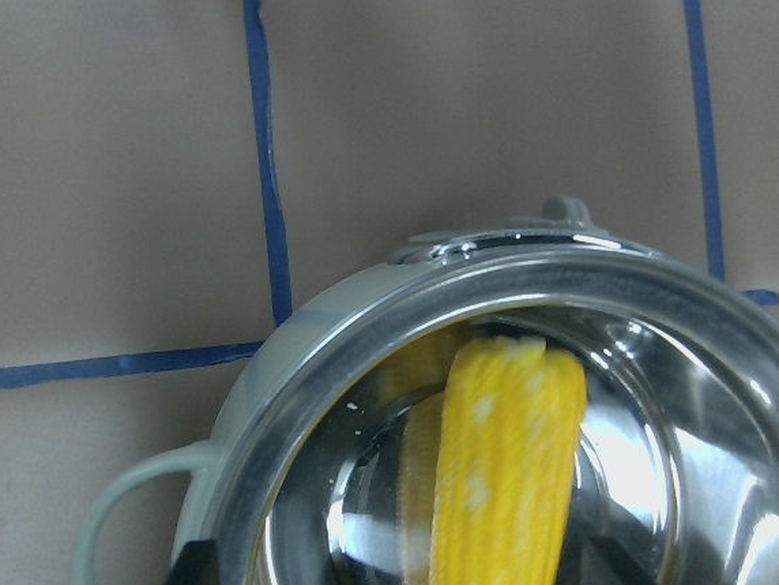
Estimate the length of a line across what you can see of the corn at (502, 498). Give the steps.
Real size ≈ 5.0 cm
Edges: (434, 488), (566, 509)
Size in pixels = √((566 − 434)² + (509 − 488)²) = 134 px
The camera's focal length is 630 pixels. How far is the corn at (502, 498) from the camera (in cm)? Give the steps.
Distance = focal length × real size / size in pixels = 630 × 5.0 / 134 = 23.5 cm
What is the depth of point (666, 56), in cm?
34.1
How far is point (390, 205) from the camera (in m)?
0.33
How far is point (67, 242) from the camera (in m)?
0.31
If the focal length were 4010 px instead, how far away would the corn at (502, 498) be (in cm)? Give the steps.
Distance = focal length × real size / size in pixels = 4010 × 5.0 / 134 = 149.6 cm
